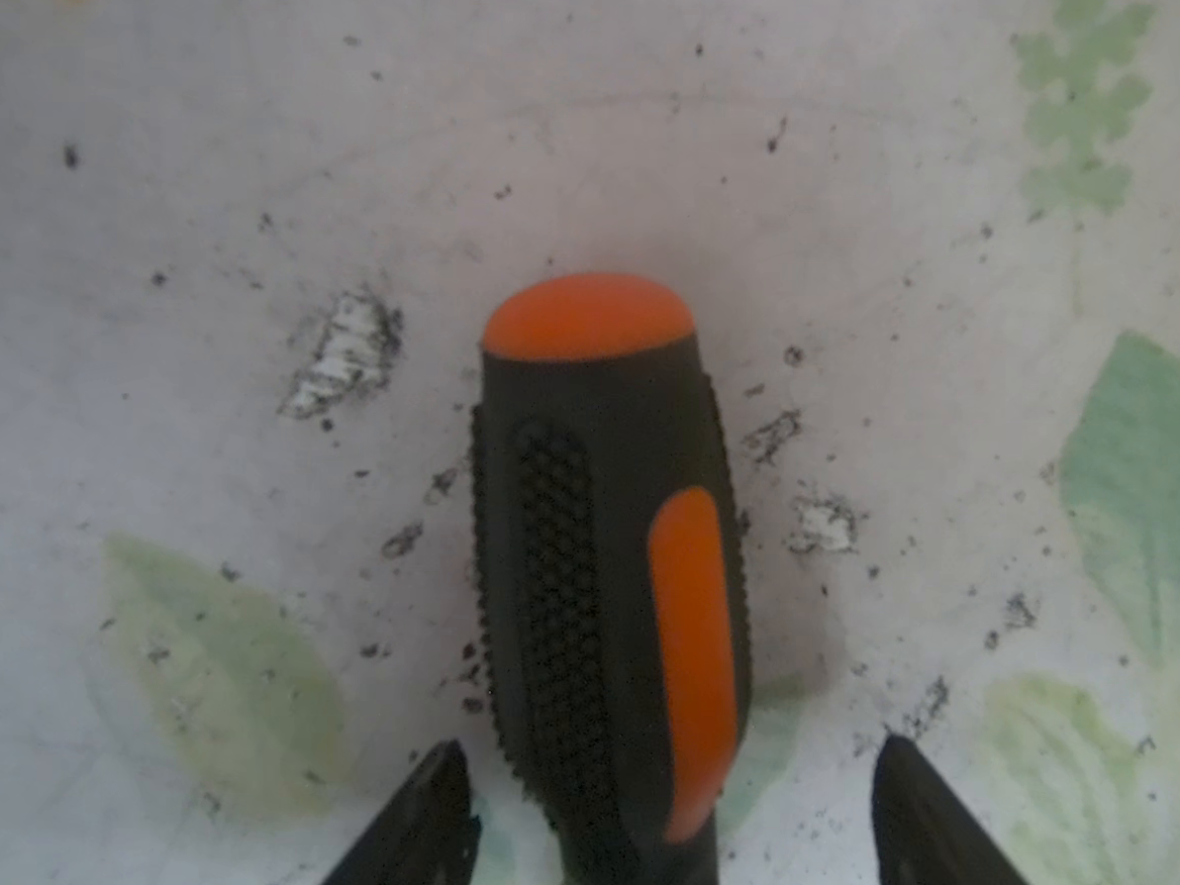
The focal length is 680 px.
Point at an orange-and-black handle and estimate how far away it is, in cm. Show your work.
Location: (608, 532)
Endpoints: (488, 664), (747, 638)
Span in pixels = sqrt((747 - 488)^2 + (664 - 638)^2) = 260 px
Physical span ≈ 2.8 cm
Depth = focal length * physical span / span in pixels = 680 * 2.8 / 260 = 7.3 cm
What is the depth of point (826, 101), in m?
0.092
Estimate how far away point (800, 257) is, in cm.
9.5
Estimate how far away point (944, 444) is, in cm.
10.4
